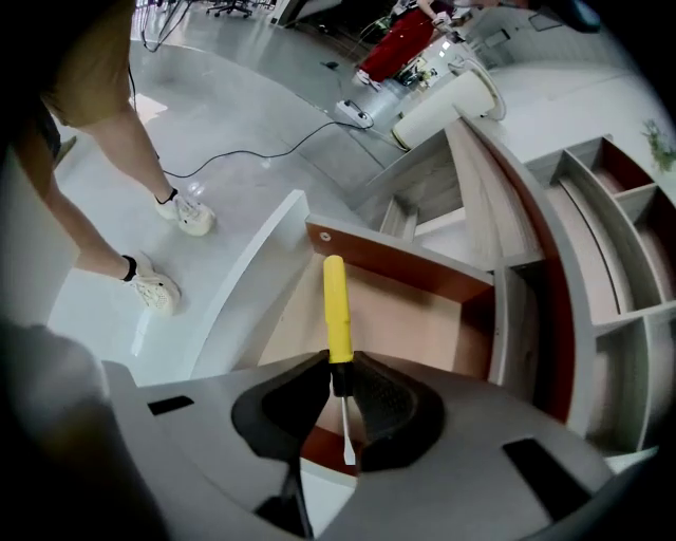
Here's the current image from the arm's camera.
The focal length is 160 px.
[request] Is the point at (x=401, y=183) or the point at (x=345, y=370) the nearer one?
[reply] The point at (x=345, y=370).
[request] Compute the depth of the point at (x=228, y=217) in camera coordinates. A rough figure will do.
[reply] Approx. 0.43 metres.
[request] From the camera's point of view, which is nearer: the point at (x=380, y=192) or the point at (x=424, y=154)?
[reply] The point at (x=424, y=154).
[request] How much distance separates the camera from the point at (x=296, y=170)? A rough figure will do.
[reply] Approx. 0.61 metres.
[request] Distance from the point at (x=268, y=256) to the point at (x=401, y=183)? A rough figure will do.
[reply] Approx. 0.70 metres.
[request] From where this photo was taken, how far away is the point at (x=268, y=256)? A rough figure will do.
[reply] Approx. 0.11 metres.
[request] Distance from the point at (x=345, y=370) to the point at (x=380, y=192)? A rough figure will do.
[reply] Approx. 0.76 metres.
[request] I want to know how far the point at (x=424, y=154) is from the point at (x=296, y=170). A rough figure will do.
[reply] Approx. 0.53 metres.
